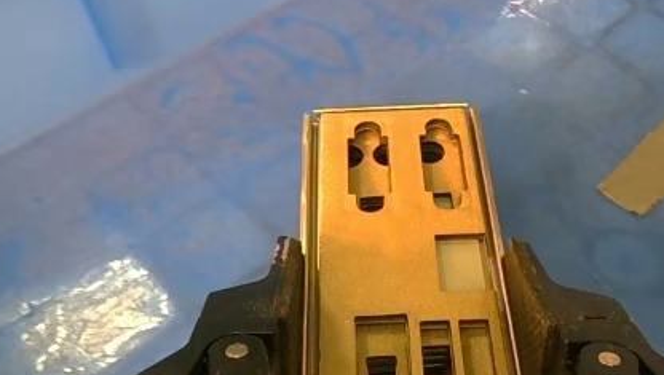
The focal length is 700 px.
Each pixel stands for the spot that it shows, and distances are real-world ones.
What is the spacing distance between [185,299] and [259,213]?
0.034 m

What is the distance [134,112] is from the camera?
244 mm

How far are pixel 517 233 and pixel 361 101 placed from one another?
0.073 m

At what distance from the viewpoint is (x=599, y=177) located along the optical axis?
0.201 m

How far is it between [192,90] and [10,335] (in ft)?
0.337

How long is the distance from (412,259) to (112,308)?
87mm

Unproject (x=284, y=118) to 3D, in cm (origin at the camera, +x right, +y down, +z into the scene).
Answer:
(-1.5, -2.2, 23.4)

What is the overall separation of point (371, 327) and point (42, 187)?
12.9 cm

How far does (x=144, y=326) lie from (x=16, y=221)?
0.062 m

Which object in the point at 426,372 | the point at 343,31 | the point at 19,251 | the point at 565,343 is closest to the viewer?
the point at 565,343

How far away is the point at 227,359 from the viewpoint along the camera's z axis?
11.5cm

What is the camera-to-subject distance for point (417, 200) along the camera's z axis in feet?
0.558

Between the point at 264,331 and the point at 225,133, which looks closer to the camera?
the point at 264,331

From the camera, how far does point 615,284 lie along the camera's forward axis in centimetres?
17.6

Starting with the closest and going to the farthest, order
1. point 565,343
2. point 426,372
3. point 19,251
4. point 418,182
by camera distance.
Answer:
point 565,343 < point 426,372 < point 418,182 < point 19,251

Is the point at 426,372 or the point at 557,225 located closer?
the point at 426,372

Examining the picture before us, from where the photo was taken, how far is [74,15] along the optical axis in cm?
23.3

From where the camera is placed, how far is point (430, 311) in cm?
14.9

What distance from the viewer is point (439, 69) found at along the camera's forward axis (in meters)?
0.242

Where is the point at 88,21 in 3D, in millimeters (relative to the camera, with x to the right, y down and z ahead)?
(-79, -53, 237)

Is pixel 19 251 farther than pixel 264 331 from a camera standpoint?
Yes

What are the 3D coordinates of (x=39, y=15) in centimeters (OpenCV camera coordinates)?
(-9.0, -5.3, 22.6)

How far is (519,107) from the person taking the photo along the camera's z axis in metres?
0.225
